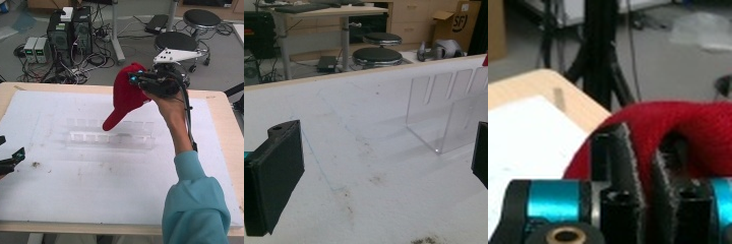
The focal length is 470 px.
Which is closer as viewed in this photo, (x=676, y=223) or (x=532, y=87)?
(x=676, y=223)

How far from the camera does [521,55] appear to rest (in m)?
2.232

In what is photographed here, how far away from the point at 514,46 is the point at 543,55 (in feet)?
3.265

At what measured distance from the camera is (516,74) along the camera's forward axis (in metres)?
2.073

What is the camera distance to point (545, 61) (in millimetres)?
1371

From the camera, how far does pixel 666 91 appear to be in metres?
2.071

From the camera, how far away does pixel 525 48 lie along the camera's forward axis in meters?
2.293

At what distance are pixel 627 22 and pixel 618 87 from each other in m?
1.138

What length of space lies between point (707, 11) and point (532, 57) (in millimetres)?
1210

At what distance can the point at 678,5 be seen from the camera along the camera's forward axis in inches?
116.09

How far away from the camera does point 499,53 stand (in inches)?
85.69

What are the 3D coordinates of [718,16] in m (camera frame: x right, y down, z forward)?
(0.628, -0.617, 2.815)

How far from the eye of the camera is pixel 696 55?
2391 millimetres

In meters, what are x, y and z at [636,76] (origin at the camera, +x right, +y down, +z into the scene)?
(0.115, -0.205, 2.165)

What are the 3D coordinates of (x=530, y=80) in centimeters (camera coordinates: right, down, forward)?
(-12.6, -6.4, 73.9)

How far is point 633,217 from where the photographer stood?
0.082m

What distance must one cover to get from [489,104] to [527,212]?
608 mm

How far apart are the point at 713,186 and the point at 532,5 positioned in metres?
2.444
